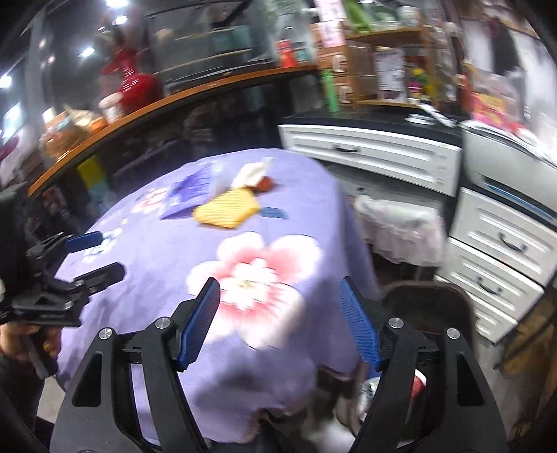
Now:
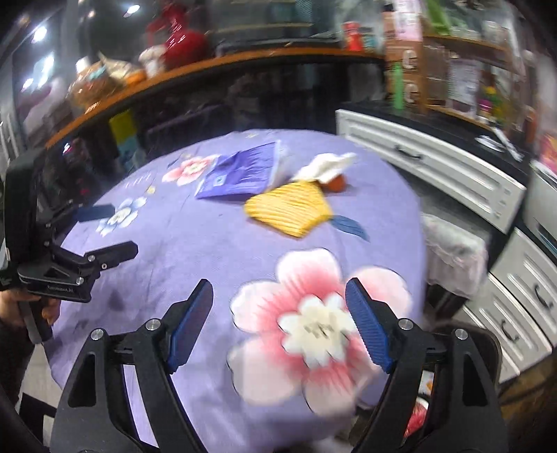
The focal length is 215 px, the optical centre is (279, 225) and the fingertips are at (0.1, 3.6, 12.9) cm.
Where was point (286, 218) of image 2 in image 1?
[223, 216]
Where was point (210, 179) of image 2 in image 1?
[169, 203]
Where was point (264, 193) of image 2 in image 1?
[208, 202]
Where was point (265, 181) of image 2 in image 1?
[207, 193]
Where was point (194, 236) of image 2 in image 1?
[160, 245]
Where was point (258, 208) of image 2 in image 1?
[203, 213]
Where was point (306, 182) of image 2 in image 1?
[238, 188]
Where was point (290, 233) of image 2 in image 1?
[227, 226]
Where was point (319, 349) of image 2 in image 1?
[247, 297]
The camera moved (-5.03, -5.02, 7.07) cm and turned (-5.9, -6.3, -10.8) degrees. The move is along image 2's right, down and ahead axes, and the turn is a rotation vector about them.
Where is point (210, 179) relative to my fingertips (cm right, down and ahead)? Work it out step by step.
Match in image 1: (169, 203)
Lens distortion: too large to triangulate
Estimated depth ≈ 34.3 cm
Right of the camera ≈ -11.6 cm
Down from the camera ≈ -7.7 cm
Offset = (right, down, depth) - fingertips = (-11.6, -7.7, 34.3) - (0.1, 3.6, 12.9) = (-11.7, -11.3, 21.4) cm
Would the fingertips close on that exact spot? no
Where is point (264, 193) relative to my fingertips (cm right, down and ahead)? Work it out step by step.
Match in image 1: (208, 202)
Lens distortion: too large to triangulate
Estimated depth ≈ 27.9 cm
Right of the camera = (x - centre x) × depth / focal length = (264 - 279) × 27.9 / 215 = -1.9 cm
Down from the camera = (y - centre y) × depth / focal length = (193 - 225) × 27.9 / 215 = -4.2 cm
Offset = (right, down, depth) - fingertips = (-1.9, -4.2, 27.9) - (0.1, 3.6, 12.9) = (-2.0, -7.8, 15.0) cm
Would the fingertips close on that exact spot? no
